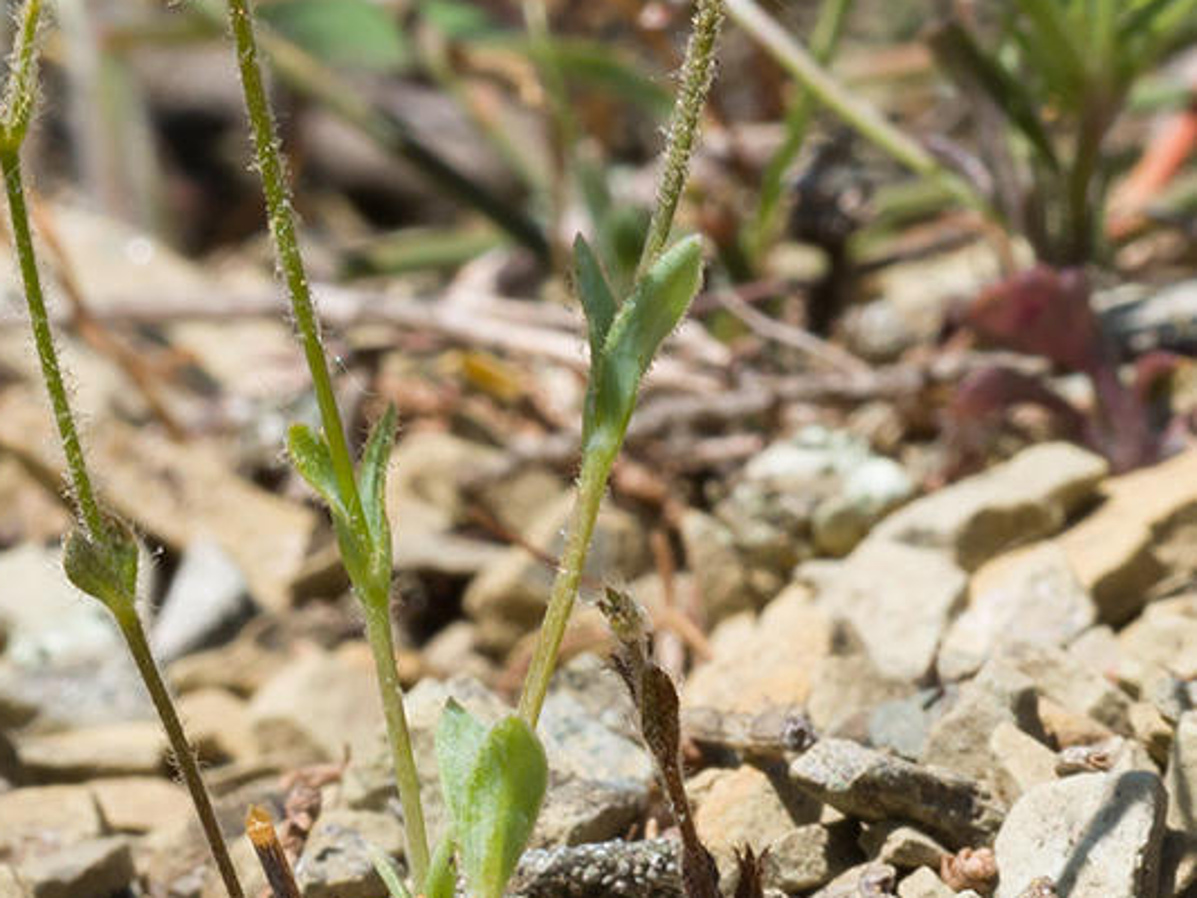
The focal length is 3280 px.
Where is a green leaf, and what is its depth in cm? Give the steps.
Position in the image: (643, 333)
Edge pixels: (596, 427), (692, 234)
Apparent size = √((692 - 596)² + (427 - 234)²) = 216 px
Actual size ≈ 1.1 cm
Depth = focal length × actual size / apparent size = 3280 × 1.1 / 216 = 16.7 cm
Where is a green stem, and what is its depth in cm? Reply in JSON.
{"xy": [268, 135], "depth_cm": 17.0}
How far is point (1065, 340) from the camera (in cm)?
22.9
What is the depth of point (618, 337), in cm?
17.3
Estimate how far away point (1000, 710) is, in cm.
19.5
